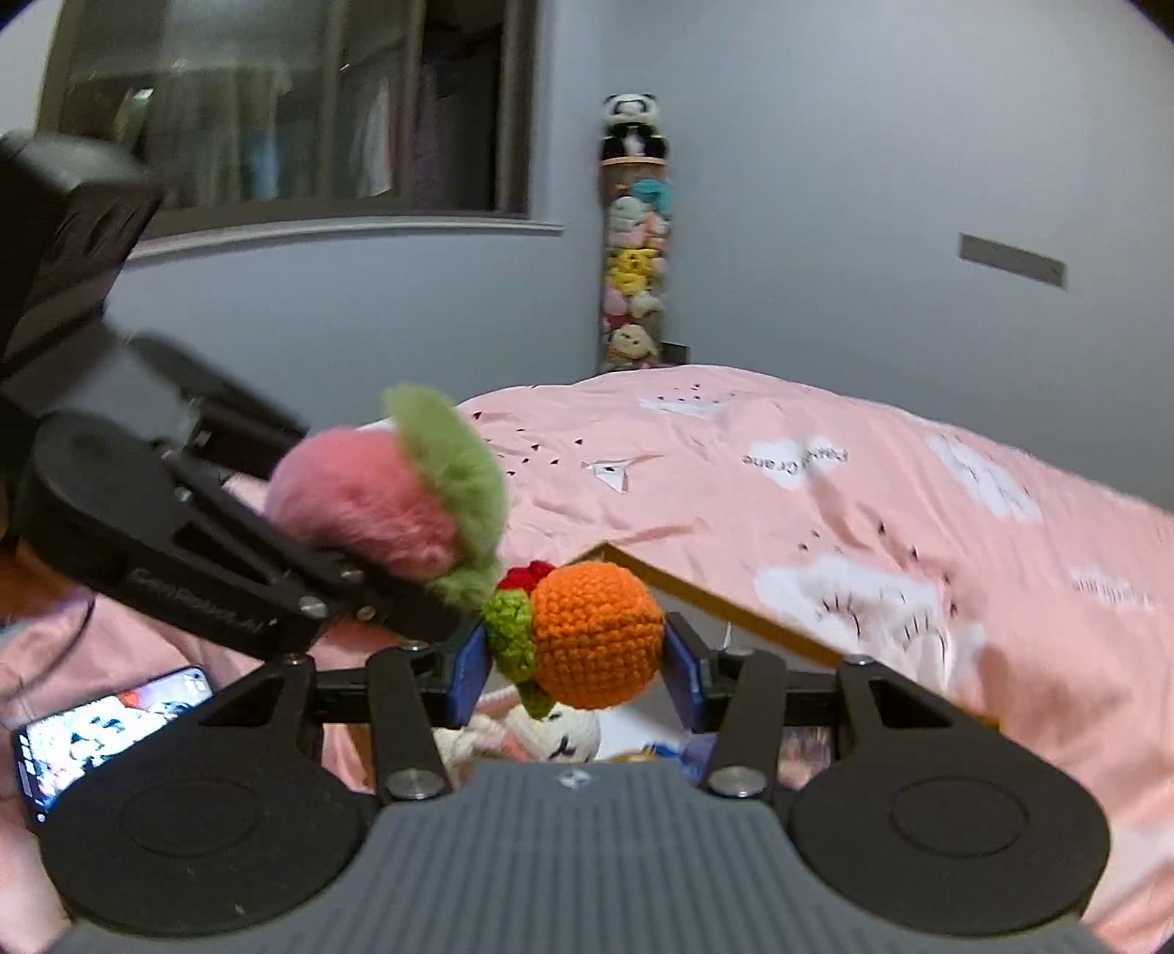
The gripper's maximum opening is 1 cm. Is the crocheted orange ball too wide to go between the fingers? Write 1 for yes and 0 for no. 1
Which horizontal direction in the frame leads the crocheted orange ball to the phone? left
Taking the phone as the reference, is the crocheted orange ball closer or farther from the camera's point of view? closer
